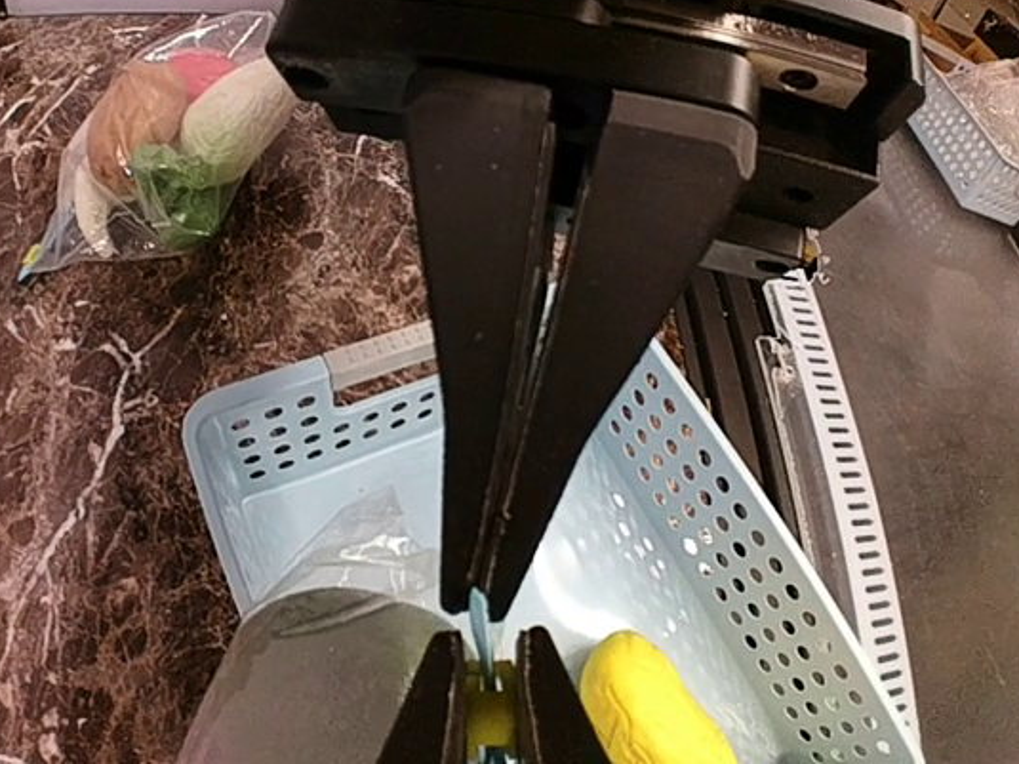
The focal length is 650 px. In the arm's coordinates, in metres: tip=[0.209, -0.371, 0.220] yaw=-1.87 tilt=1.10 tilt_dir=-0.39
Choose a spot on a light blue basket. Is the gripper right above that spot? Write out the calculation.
Light blue basket: pixel (669, 545)
Where the gripper would land: (492, 655)
Offset right in the picture ≈ 0.130 m
Offset up in the picture ≈ 0.084 m
Picture right, in the arm's axes = (cos(yaw), sin(yaw)) = (cos(-1.87), sin(-1.87)) = (-0.295, -0.956)
Picture up, in the arm's axes = (-sin(yaw), cos(yaw)) = (0.956, -0.295)
Move = offset right × picture right + offset up × picture up = 0.130 × (-0.295, -0.956) + 0.084 × (0.956, -0.295) = (0.042, -0.149) m
Target = tip + move = (0.209, -0.371) + (0.042, -0.149) = (0.251, -0.520) m
Distance to move = √(0.042² + (-0.149)²) = 0.155 m
Lined up (within 0.02 m)? 0.155 ≥ 0.02, so no
